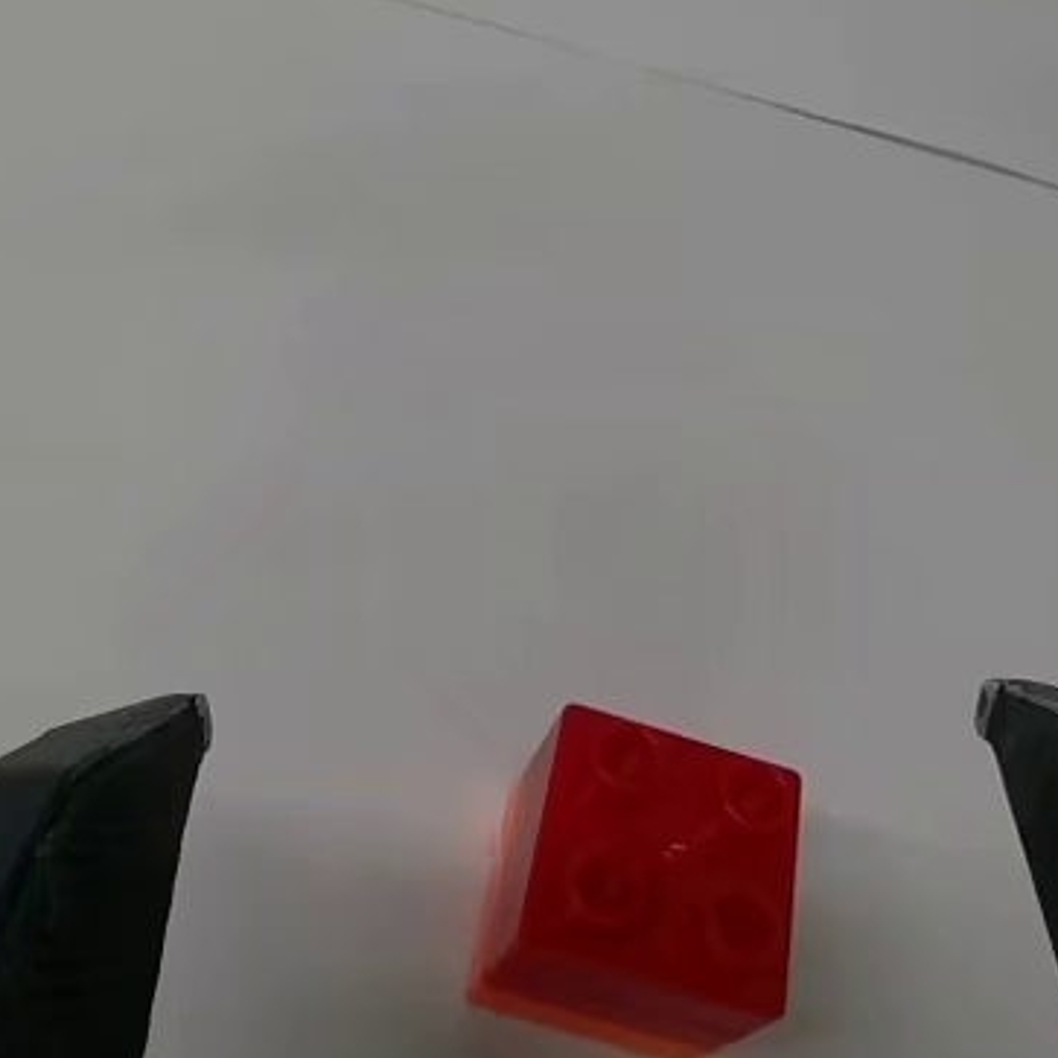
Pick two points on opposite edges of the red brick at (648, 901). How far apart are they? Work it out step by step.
Real span ≈ 3.6 cm
Edges: (608, 1042), (694, 742)
Span in the image = √((694 − 608)² + (1042 − 742)²) = 312 px
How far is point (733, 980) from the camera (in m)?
0.116
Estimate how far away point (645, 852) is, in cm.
12.0
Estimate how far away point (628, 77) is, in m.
0.242
